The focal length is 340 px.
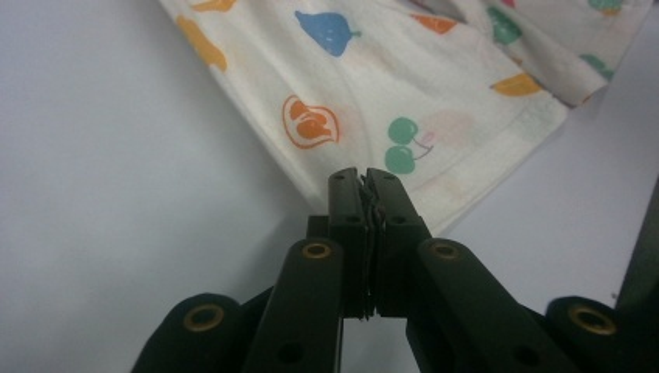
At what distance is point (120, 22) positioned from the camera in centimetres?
16.6

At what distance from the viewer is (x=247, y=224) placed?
12.4 cm

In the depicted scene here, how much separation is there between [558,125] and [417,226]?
13.7 cm

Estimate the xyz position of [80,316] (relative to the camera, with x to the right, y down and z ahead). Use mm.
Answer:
(-77, 40, 103)

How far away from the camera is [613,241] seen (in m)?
0.141

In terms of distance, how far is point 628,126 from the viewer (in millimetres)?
176

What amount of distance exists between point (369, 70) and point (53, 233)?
0.144 m

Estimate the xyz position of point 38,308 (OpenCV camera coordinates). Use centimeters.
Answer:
(-9.0, 3.7, 10.3)

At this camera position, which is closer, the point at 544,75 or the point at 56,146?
the point at 56,146

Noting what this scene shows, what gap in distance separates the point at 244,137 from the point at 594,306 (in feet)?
0.392

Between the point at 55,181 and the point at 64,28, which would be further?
the point at 64,28

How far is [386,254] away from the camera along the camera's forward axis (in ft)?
0.260

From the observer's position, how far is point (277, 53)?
147 mm

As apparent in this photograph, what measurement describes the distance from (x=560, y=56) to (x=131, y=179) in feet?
0.708

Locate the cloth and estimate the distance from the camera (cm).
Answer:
[373,101], 15.6 cm

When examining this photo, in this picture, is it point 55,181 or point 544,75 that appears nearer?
point 55,181

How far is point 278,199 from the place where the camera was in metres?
0.127

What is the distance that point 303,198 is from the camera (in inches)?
4.68
